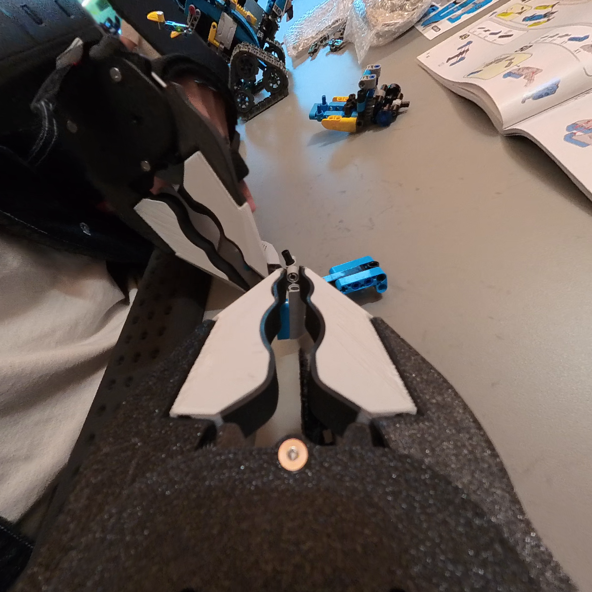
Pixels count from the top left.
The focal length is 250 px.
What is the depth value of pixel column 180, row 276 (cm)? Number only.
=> 25.9
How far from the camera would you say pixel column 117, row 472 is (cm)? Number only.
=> 5.2
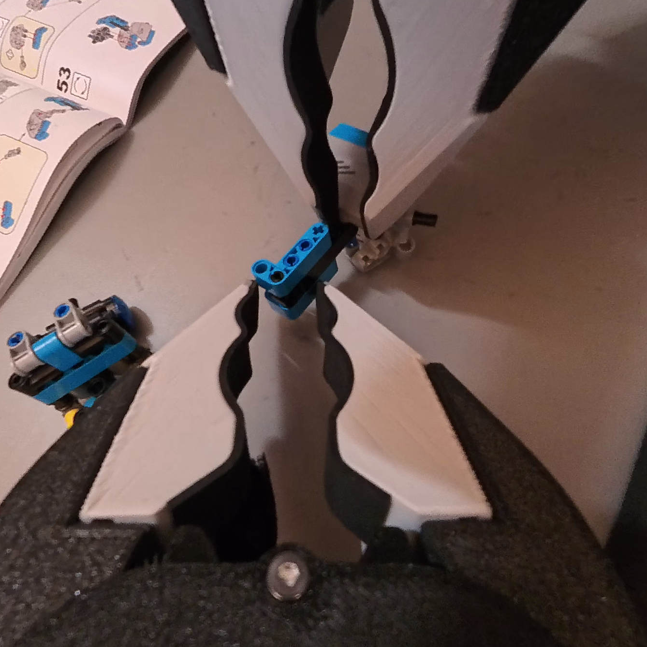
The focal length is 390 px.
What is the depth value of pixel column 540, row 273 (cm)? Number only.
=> 18.2
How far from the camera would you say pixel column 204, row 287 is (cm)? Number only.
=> 17.5
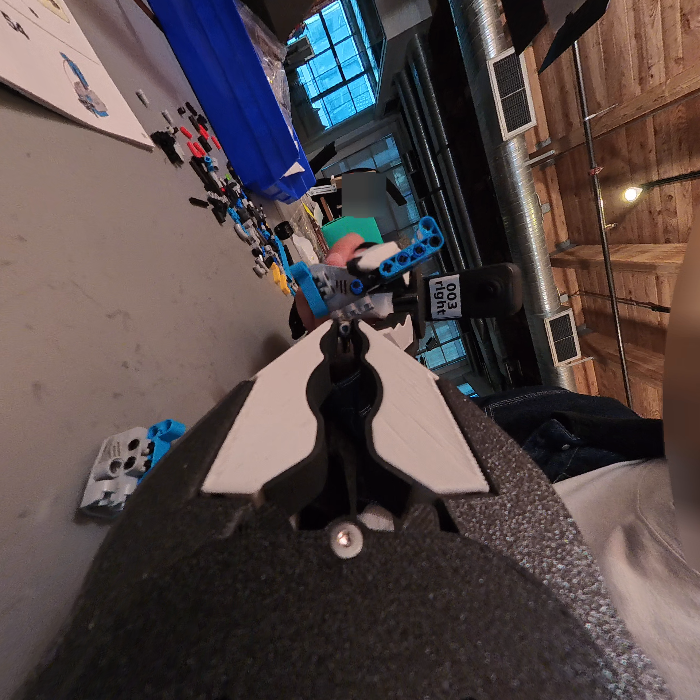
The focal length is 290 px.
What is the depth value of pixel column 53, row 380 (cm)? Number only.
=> 11.3
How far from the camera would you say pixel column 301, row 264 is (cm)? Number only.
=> 15.4
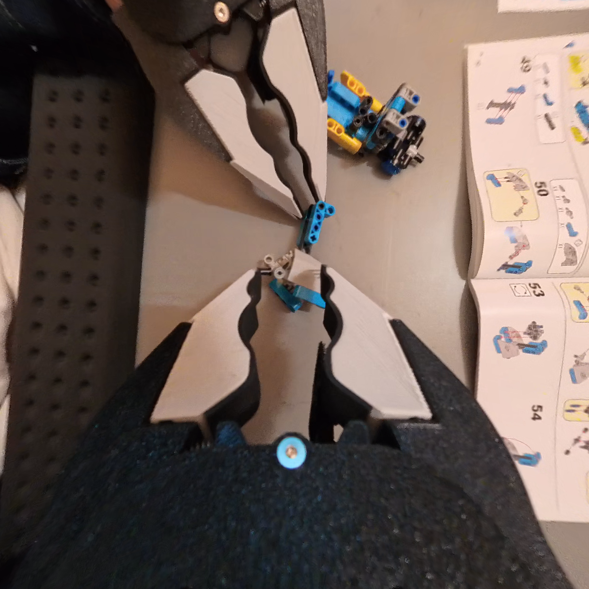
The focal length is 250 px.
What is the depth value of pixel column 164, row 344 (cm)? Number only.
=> 8.3
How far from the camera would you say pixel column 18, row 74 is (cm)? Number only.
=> 21.9
